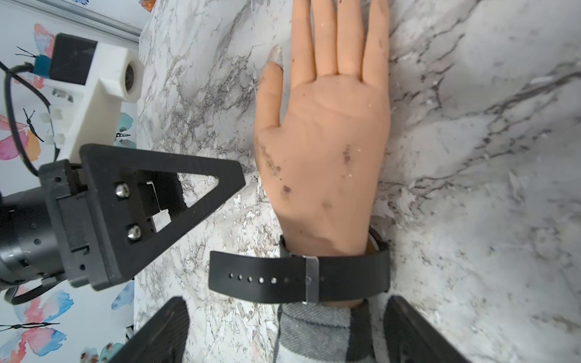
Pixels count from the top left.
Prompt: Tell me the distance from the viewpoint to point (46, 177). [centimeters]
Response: about 12.5 centimeters

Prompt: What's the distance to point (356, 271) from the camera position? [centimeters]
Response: about 12.8 centimeters

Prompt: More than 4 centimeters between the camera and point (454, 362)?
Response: yes

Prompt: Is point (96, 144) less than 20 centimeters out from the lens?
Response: yes

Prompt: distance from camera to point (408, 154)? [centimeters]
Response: about 14.5 centimeters

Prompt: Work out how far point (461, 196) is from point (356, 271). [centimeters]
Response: about 6.2 centimeters

